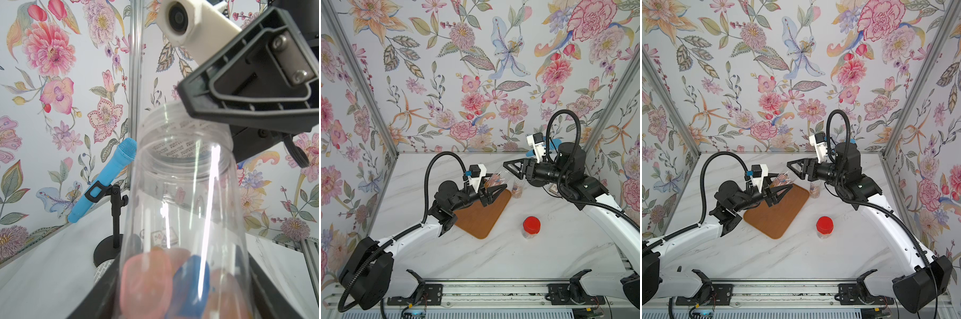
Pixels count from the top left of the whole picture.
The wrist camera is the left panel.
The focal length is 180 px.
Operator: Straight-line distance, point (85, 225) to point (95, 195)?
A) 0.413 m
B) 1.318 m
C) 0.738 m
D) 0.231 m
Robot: D) 0.231 m
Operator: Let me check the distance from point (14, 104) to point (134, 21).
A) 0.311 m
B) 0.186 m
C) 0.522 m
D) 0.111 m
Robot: C) 0.522 m
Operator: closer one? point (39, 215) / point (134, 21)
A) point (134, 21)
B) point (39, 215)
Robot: B) point (39, 215)
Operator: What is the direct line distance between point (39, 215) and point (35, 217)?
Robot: 0.010 m
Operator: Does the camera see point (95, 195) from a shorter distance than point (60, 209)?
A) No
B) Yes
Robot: B) Yes
